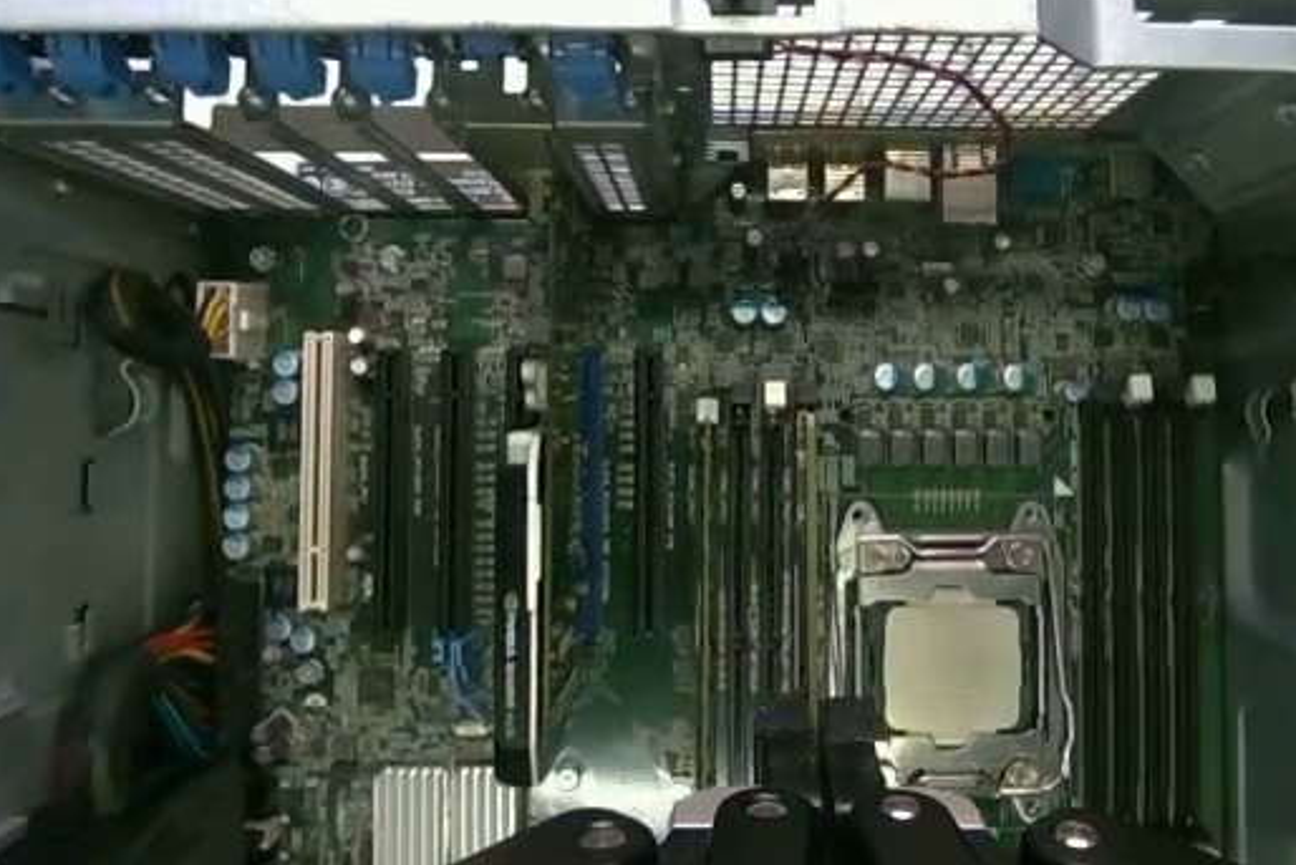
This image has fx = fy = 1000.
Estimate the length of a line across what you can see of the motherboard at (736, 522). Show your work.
Real size ≈ 30.2 cm
Edges: (252, 584), (1185, 465)
Size in pixels = √((1185 − 252)² + (584 − 465)²) = 941 px
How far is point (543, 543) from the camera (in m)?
0.251
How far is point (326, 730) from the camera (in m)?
0.315
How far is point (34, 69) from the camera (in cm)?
20.8
